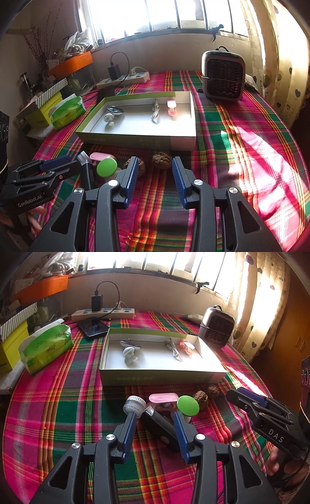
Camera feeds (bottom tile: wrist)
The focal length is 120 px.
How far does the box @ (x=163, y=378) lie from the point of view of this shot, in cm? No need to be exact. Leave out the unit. 19
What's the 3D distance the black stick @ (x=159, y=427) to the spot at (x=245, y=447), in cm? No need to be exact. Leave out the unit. 17
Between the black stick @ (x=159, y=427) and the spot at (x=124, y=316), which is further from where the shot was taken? spot at (x=124, y=316)
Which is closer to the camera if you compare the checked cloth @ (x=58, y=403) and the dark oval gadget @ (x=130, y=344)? checked cloth
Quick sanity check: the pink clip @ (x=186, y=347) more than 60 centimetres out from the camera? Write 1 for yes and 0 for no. 0
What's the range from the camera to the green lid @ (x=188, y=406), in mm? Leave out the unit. 154
